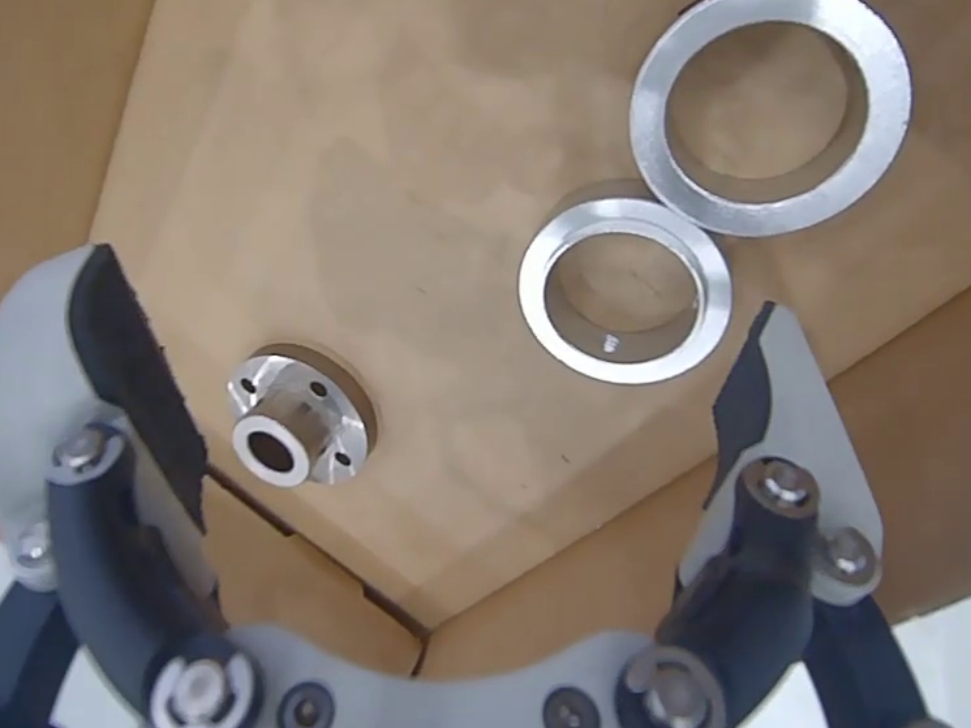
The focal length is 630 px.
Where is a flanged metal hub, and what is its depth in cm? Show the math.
Location: (297, 433)
Opposite edges: (234, 420), (373, 411)
Span in the image = √((373 − 234)² + (420 − 411)²) = 139 px
Physical span ≈ 4.5 cm
Distance = focal length × physical span / span in the image = 630 × 4.5 / 139 = 20.4 cm
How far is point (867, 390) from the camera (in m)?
0.14
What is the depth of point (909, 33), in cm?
11.2
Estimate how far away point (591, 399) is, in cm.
17.6
